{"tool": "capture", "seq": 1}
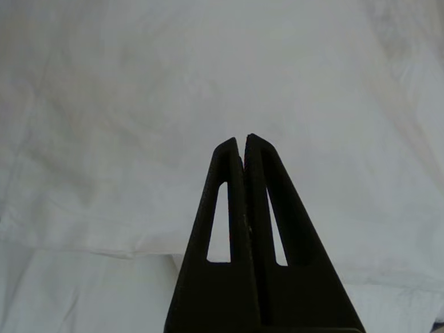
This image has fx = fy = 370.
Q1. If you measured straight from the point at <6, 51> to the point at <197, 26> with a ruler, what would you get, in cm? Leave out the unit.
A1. 9.5

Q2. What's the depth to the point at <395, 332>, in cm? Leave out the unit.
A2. 42.9

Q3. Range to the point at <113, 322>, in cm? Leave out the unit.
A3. 25.9

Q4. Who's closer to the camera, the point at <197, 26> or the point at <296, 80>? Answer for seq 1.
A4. point at <197, 26>

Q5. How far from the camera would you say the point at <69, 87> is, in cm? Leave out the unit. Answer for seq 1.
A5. 17.5

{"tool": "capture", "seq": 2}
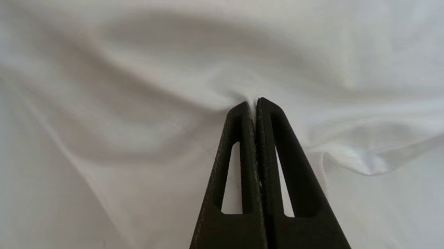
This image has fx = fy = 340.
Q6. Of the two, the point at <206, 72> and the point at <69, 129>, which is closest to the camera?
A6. point at <206, 72>

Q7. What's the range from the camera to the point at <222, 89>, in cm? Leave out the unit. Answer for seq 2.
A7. 14.4

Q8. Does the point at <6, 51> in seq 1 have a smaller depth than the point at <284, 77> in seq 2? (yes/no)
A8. No.

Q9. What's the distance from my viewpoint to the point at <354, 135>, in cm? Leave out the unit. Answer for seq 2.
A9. 15.2

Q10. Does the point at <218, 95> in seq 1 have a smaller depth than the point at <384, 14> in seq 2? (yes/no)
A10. No.

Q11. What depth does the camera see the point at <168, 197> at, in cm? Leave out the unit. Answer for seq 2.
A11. 16.1

